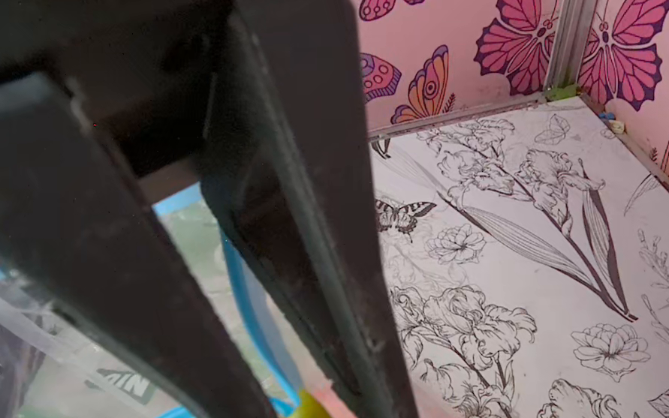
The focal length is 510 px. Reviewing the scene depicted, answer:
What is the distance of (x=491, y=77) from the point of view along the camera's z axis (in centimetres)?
77.6

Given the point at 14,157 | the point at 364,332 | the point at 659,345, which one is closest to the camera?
the point at 14,157

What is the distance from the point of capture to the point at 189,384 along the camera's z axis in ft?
0.24

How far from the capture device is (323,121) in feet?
0.28

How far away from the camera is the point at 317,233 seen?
8.5 centimetres

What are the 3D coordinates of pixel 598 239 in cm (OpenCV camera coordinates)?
(28.3, 3.1, 52.9)

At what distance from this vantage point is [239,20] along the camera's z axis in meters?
0.08

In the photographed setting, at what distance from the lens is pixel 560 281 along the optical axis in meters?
0.50

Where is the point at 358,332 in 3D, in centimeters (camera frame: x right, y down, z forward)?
(0.4, 2.0, 8.8)

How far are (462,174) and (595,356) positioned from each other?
263 mm

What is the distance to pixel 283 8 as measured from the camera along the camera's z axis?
8.2 centimetres

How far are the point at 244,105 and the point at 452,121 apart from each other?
0.67m

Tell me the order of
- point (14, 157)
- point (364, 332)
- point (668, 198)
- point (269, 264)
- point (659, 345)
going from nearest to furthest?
1. point (14, 157)
2. point (364, 332)
3. point (269, 264)
4. point (659, 345)
5. point (668, 198)

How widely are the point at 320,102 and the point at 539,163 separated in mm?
600

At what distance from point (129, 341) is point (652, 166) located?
69.8cm

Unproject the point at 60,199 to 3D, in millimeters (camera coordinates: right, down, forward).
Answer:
(-35, -1, 68)

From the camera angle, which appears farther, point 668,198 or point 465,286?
point 668,198

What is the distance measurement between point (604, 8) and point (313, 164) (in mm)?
746

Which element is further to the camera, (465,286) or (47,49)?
(465,286)

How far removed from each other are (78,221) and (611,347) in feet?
1.58

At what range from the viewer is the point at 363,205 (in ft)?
0.29

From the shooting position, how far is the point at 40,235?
0.07 meters

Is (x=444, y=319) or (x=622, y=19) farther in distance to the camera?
(x=622, y=19)
